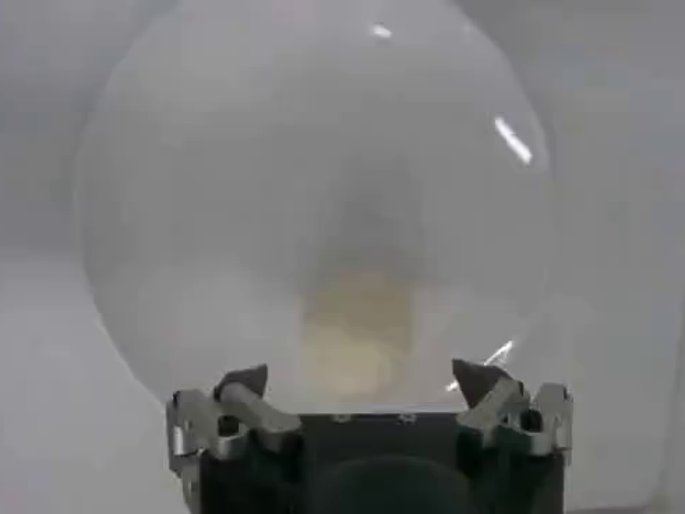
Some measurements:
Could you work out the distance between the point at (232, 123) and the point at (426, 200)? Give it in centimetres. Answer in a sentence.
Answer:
That's roughly 13.4 centimeters.
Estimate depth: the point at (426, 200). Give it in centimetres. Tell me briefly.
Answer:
Depth: 30.6 centimeters.
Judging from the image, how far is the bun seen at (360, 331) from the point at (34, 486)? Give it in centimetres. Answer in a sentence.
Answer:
It's about 22.8 centimeters.
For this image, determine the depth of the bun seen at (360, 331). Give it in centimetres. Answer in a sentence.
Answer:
Its depth is about 30.8 centimeters.
